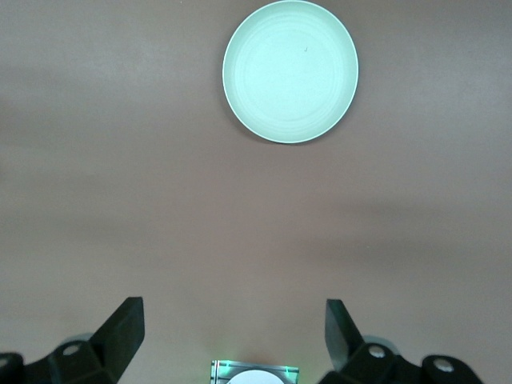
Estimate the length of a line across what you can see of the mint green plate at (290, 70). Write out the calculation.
True size ≈ 22.7 cm
Edges: (222, 71), (358, 71)
Apparent size = 358 - 222 = 136 px
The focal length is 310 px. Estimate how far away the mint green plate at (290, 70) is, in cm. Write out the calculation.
Distance from the camera = focal length * true size / apparent size = 310 * 22.7 / 136 = 51.7 cm
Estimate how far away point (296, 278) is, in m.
0.61
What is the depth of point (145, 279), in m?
0.63
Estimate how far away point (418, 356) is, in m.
0.63
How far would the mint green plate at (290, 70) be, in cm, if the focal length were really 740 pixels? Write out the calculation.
Distance from the camera = focal length * true size / apparent size = 740 * 22.7 / 136 = 123.5 cm
